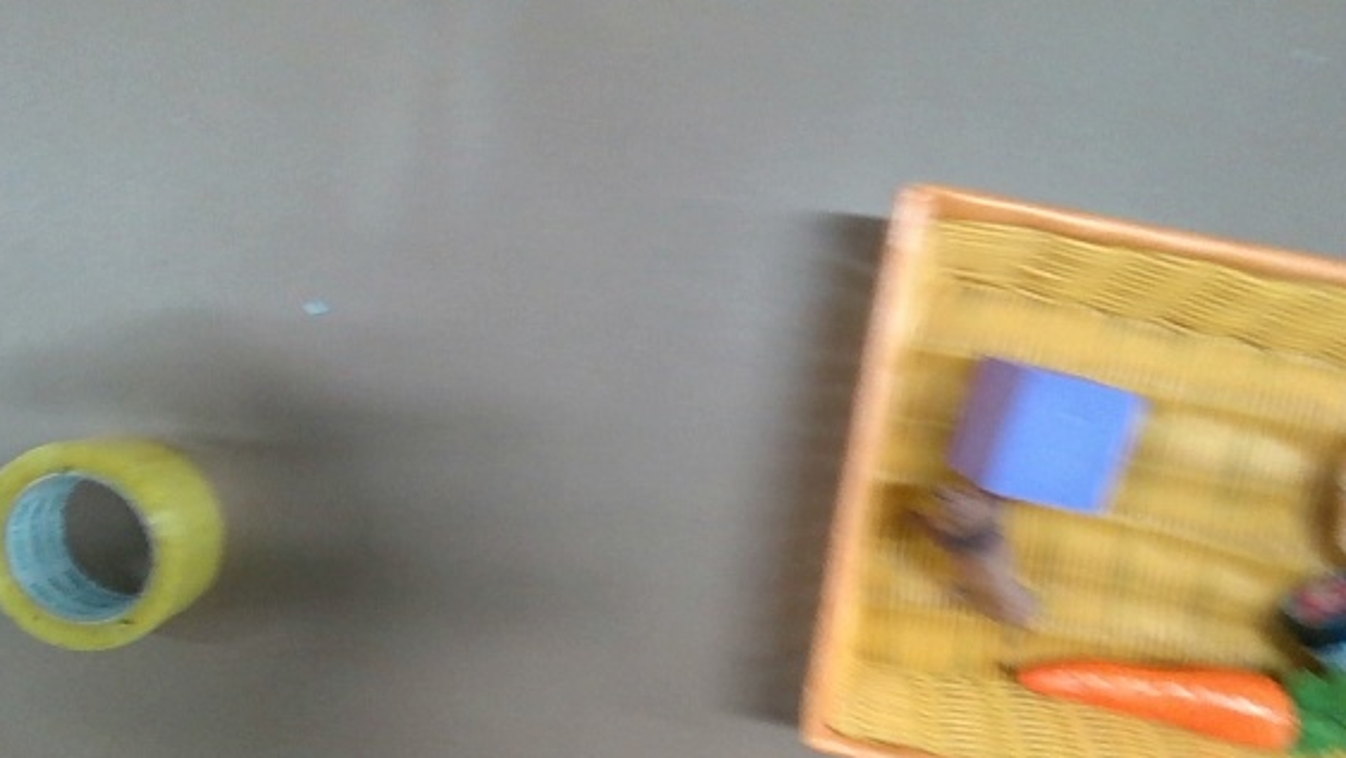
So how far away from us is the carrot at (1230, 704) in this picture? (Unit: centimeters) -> 50.2 centimeters
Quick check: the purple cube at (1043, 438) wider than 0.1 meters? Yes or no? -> no
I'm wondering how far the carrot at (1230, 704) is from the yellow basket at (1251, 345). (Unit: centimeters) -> 19.6 centimeters
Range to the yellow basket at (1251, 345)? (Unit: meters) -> 0.496 meters
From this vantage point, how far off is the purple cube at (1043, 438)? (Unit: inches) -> 17.5 inches
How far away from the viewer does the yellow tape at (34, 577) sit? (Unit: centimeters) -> 49.2 centimeters
